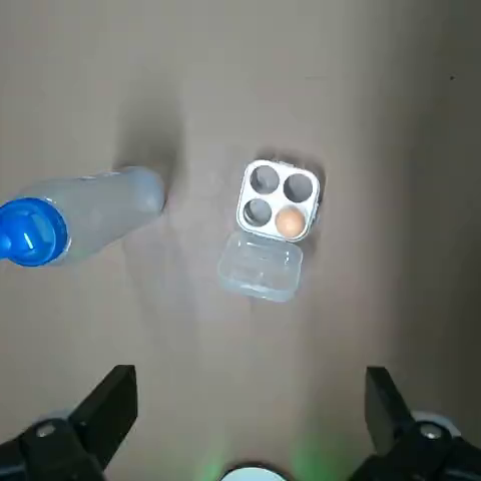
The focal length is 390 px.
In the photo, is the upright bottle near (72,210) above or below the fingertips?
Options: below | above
above
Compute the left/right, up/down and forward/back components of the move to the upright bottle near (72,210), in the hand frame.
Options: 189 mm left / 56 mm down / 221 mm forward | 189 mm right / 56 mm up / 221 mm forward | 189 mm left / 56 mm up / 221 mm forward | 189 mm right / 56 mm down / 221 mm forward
189 mm left / 56 mm up / 221 mm forward
